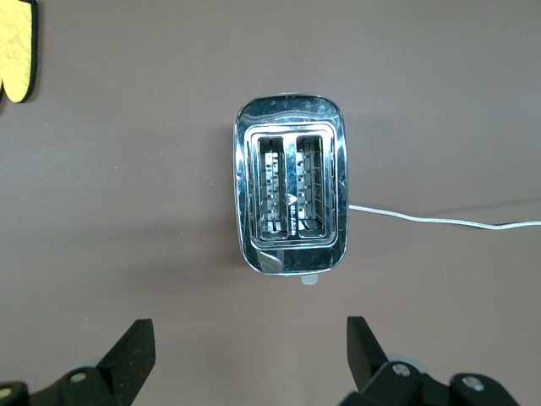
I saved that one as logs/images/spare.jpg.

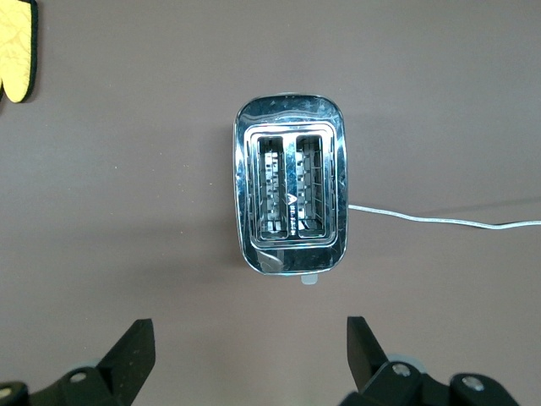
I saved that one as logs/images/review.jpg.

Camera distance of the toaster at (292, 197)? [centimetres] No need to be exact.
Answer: 45 centimetres
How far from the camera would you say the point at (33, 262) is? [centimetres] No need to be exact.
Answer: 63 centimetres
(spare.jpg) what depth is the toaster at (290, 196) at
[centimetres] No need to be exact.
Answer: 45 centimetres
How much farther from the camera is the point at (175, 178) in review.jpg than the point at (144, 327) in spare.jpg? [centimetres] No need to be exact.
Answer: 45 centimetres
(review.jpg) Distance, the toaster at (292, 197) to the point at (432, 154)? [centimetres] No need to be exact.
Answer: 33 centimetres
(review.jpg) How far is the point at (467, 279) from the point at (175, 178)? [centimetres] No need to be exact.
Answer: 60 centimetres
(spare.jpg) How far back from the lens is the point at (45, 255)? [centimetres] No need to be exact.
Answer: 63 centimetres
